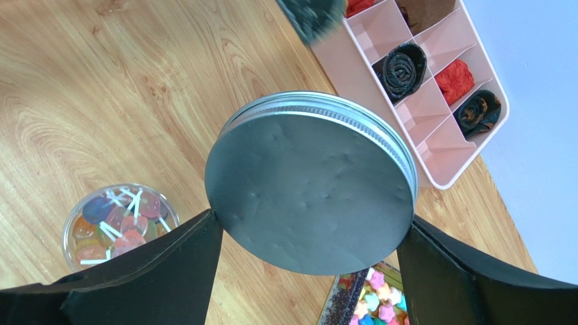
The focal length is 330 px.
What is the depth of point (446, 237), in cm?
10.6
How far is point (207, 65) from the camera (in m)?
0.360
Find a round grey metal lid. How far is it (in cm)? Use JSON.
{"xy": [311, 175], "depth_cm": 11.6}
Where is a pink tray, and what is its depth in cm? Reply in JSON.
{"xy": [374, 30], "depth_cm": 45.3}
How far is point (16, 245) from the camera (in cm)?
26.4
